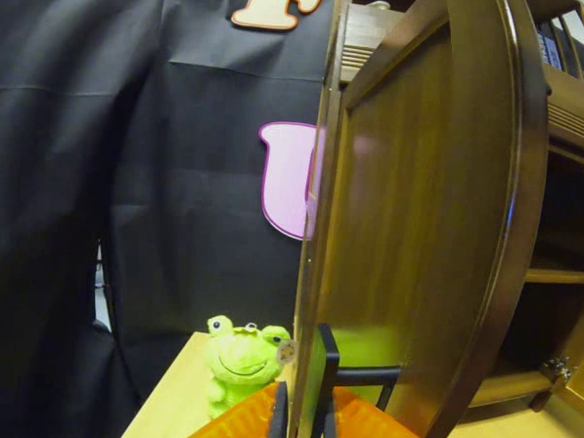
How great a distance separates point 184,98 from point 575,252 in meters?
0.945

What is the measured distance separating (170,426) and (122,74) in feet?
2.380

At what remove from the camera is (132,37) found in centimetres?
47.4

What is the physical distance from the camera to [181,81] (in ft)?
2.080

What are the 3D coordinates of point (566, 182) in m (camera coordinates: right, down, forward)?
(0.618, -0.113, 0.504)

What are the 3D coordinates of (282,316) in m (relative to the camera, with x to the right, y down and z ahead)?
(-0.028, 0.288, 0.781)

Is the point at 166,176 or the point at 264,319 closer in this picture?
the point at 166,176

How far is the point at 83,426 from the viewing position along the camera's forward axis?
1.453ft

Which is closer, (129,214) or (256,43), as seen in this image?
(129,214)

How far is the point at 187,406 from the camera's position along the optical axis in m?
0.475

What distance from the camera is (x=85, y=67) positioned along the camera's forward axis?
0.383m

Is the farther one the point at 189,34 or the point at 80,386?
the point at 189,34

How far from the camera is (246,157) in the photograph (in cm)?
70.8

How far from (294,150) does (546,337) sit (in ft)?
2.545

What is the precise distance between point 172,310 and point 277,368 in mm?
373

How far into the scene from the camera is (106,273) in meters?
0.574

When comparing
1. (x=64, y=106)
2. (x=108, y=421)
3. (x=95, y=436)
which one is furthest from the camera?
(x=108, y=421)

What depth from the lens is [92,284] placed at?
544 mm

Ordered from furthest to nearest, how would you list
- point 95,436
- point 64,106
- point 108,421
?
point 108,421
point 95,436
point 64,106

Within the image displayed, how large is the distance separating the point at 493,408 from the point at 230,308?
0.704 m

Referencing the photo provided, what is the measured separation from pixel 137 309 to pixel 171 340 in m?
0.151

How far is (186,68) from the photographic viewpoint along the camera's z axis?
2.074 feet

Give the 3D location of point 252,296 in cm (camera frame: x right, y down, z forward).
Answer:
(-10.0, 22.1, 76.2)
